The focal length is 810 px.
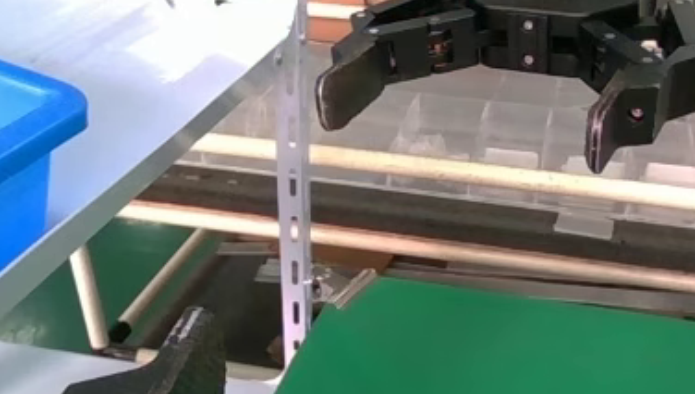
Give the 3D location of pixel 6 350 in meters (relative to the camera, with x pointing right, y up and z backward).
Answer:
(-0.378, -0.174, -0.934)

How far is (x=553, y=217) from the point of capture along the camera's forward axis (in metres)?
1.015

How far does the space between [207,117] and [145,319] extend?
0.934 meters

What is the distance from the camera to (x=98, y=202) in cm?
42.8

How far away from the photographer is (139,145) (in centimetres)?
49.3

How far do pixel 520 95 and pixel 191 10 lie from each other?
0.718 m

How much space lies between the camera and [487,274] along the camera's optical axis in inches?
41.23

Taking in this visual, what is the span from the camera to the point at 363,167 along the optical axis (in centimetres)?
100.3

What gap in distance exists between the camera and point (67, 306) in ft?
6.335

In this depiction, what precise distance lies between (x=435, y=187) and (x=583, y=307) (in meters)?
0.344

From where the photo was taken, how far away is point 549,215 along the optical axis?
101.5cm

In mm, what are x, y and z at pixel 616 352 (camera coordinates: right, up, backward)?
(252, -144, -720)

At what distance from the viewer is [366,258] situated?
3.493 ft

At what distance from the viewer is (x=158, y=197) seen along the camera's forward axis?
3.599 ft

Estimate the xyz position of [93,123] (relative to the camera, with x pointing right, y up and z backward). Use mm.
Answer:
(-152, 43, -517)
